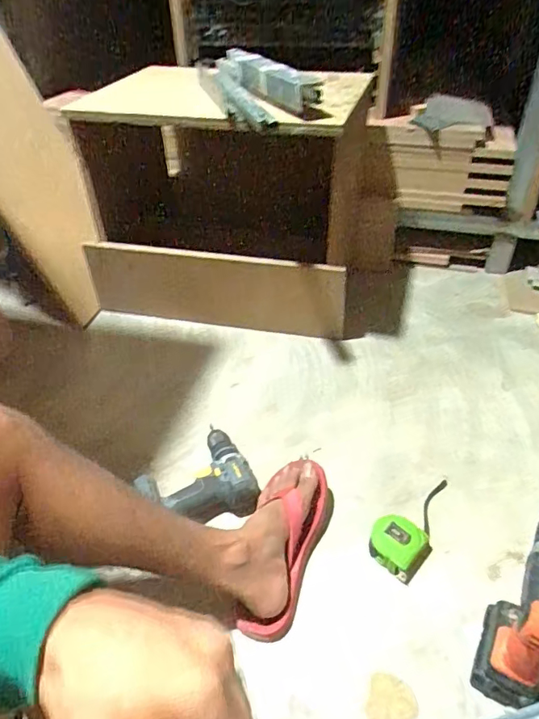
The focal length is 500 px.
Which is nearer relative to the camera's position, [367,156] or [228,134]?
[228,134]

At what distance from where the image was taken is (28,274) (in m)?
1.20

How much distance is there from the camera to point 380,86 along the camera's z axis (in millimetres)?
1193

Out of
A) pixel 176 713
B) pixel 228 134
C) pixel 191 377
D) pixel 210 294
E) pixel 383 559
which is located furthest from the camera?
pixel 210 294

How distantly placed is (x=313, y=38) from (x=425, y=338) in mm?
736

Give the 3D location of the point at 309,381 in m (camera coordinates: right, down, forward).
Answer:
(0.083, 0.046, 1.046)

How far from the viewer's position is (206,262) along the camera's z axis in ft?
3.64

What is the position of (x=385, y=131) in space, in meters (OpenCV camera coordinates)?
(0.265, -0.522, 1.153)

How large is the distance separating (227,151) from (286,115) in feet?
0.48

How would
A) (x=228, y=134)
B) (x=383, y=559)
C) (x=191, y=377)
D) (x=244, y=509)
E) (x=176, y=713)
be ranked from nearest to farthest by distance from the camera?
(x=176, y=713) → (x=383, y=559) → (x=244, y=509) → (x=228, y=134) → (x=191, y=377)

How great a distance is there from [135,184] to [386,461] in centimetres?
77.8

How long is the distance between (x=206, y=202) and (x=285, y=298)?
10.65 inches

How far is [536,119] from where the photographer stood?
1.07 meters

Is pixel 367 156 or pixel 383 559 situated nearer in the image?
pixel 383 559

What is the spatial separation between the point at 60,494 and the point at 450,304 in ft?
3.24

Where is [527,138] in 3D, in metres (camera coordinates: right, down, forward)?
(0.568, -0.486, 1.108)

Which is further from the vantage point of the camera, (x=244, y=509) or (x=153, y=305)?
(x=153, y=305)

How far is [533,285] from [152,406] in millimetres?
967

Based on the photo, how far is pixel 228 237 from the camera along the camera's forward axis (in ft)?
3.75

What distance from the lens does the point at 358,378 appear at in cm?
103.7

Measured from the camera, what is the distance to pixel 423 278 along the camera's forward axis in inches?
51.78

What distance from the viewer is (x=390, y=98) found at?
124.0 cm

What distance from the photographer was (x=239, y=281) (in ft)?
3.72
